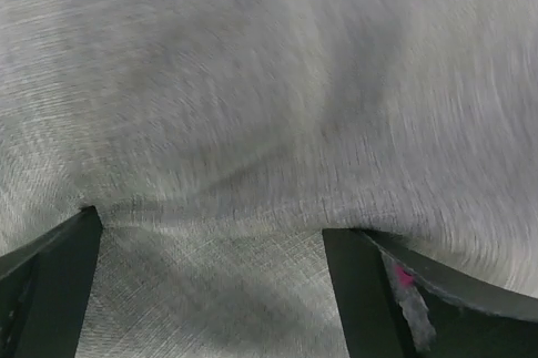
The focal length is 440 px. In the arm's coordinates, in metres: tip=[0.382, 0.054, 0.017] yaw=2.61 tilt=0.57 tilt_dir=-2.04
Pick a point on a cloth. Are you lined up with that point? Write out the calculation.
Cloth: at (237, 72)
Spot straight below the gripper: (209, 222)
Error right in the picture ~ 0.009 m
Error up in the picture ~ 0.050 m
Picture right, in the arm's axes = (cos(yaw), sin(yaw)) = (cos(2.61), sin(2.61)) = (-0.862, 0.507)
Picture up, in the arm's axes = (-sin(yaw), cos(yaw)) = (-0.507, -0.862)
Move = error right * picture right + error up * picture up = 0.009 * (-0.862, 0.507) + 0.050 * (-0.507, -0.862) = (-0.033, -0.039) m
New position = tip + move = (0.382, 0.054) + (-0.033, -0.039) = (0.349, 0.015) m
Length of the move = sqrt((-0.033)**2 + (-0.039)**2) = 0.051 m
Lined up (within 0.02 m)? 0.051 >= 0.02, so no
